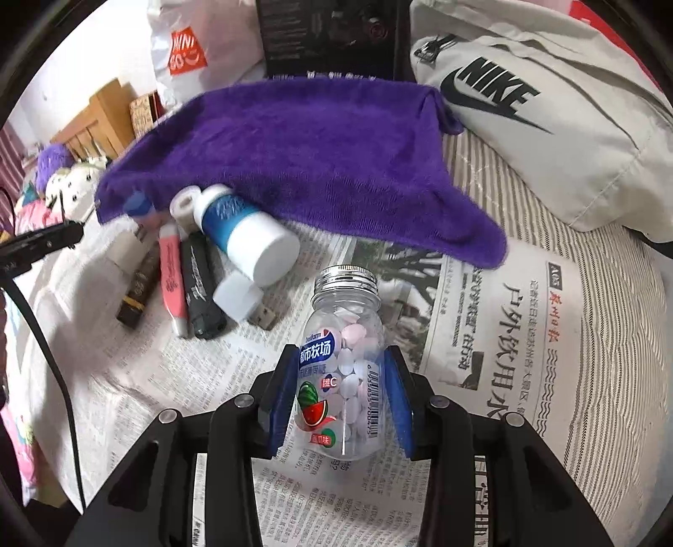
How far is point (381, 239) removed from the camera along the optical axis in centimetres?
16.3

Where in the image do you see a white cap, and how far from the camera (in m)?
[236, 297], 0.132 m

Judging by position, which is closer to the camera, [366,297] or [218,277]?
[366,297]

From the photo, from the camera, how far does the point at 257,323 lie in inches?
5.44

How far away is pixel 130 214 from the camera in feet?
0.536

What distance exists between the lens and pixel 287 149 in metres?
0.215

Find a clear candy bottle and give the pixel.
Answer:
(343, 366)

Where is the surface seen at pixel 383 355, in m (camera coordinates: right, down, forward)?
(0.017, 0.028, 0.103)

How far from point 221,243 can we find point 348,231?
0.081 metres

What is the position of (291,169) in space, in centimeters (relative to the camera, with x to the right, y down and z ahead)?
(-3.1, -7.2, 14.8)

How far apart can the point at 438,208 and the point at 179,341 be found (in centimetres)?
17.9

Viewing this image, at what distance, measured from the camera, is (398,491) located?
0.302 ft

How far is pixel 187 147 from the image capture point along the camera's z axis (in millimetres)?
242

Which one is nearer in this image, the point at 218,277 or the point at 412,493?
the point at 412,493

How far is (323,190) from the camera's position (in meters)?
0.148

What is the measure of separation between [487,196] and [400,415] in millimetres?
196

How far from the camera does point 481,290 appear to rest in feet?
0.474

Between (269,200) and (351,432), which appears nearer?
(351,432)

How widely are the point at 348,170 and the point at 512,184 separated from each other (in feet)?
0.524
